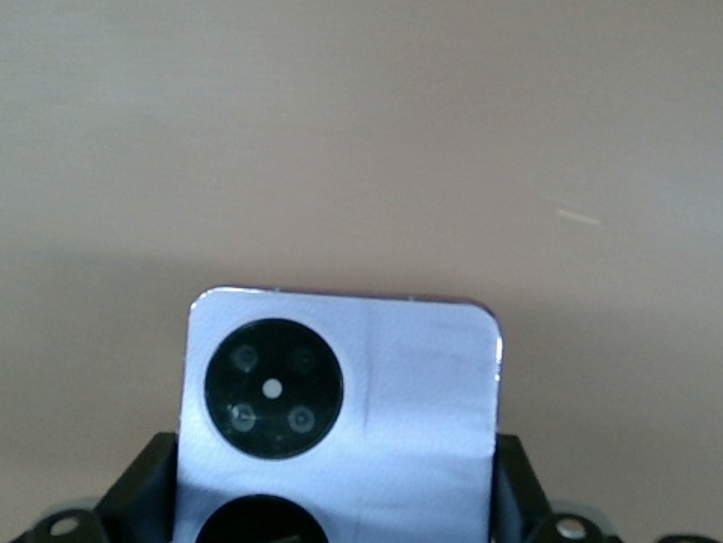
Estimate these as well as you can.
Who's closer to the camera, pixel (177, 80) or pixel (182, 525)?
pixel (182, 525)
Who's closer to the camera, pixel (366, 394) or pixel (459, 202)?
pixel (366, 394)
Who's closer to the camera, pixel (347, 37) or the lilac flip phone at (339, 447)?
the lilac flip phone at (339, 447)
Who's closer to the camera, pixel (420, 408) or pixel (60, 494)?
pixel (420, 408)
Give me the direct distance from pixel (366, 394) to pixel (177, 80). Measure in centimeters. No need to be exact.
16 centimeters
